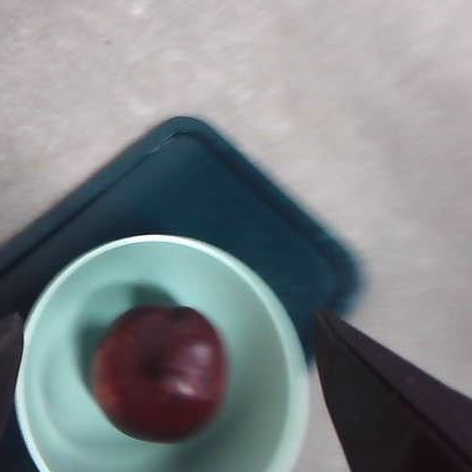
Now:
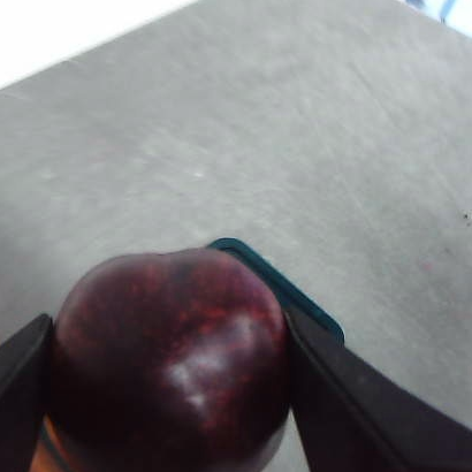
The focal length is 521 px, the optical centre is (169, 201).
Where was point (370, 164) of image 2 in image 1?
[381, 11]
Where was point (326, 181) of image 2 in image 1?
[324, 33]
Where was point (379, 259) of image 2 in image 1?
[397, 151]
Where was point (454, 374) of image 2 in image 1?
out of view
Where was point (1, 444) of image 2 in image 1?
on the gripper
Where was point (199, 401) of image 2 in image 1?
moved
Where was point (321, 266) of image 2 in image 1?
[320, 160]
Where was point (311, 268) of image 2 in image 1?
[306, 164]
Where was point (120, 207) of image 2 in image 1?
[8, 59]
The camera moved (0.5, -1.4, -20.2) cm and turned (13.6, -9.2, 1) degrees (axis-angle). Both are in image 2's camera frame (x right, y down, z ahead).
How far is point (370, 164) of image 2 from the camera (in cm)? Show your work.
In image 1: (381, 11)
Lens distortion: small
With the camera's turn undone = (381, 11) rotated by (-13.6, 9.2, -1) degrees = (468, 129)
Shift in x = 468 - 370 = 98 px
Pixels from centre = 468 - 169 = 299 px
Depth = (focal length * move right - pixels from centre * move ahead) / shift = (521 * 0.5 - 299 * (-20.2)) / 98 = (260.5 - (-6039.8)) / 98 = 6300.3 / 98 = 64.3 cm
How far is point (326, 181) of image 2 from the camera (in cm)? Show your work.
In image 1: (324, 33)
Lens distortion: small
With the camera's turn undone = (324, 33) rotated by (-13.6, 9.2, -1) degrees = (409, 153)
Shift in x = 409 - 326 = 83 px
Pixels from centre = 409 - 169 = 240 px
Depth = (focal length * move right - pixels from centre * move ahead) / shift = (521 * 0.5 - 240 * (-20.2)) / 83 = (260.5 - (-4848)) / 83 = 5108.5 / 83 = 61.5 cm
